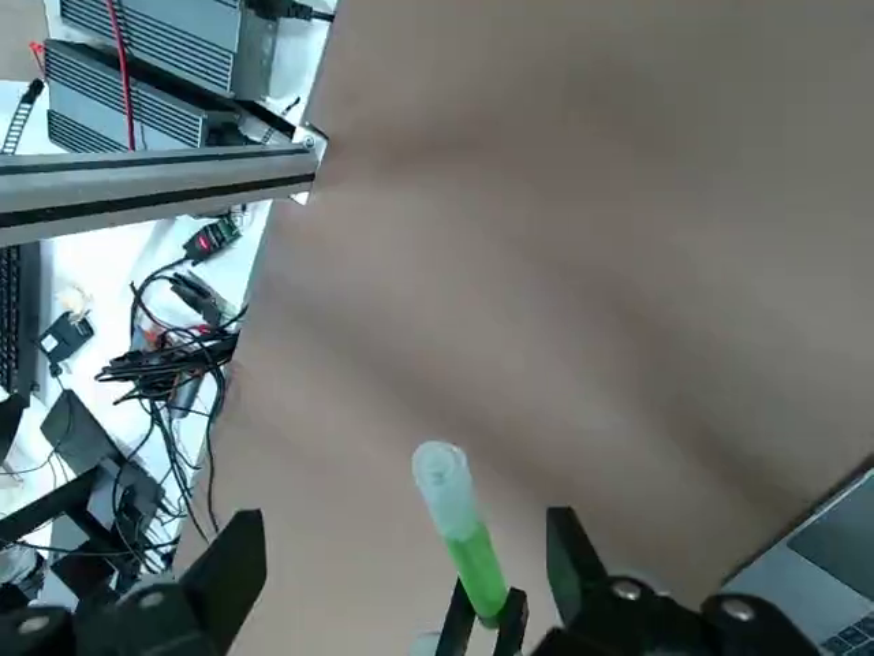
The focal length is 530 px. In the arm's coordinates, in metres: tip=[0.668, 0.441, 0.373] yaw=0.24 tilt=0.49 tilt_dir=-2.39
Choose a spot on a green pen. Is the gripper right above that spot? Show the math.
Green pen: at (441, 472)
Spot straight below the gripper: (607, 259)
Offset right in the picture ≈ -0.009 m
Offset up in the picture ≈ -0.016 m
Picture right, in the arm's axes = (cos(yaw), sin(yaw)) = (cos(0.24), sin(0.24)) = (0.971, 0.238)
Picture up, in the arm's axes = (-sin(yaw), cos(yaw)) = (-0.238, 0.971)
Move = offset right * picture right + offset up * picture up = -0.009 * (0.971, 0.238) + (-0.016) * (-0.238, 0.971) = (-0.005, -0.018) m
Target = tip + move = (0.668, 0.441) + (-0.005, -0.018) = (0.663, 0.423) m
Length of the move = sqrt((-0.005)^2 + (-0.018)^2) = 0.019 m
Lined up (within 0.02 m)? 0.019 < 0.02, so yes
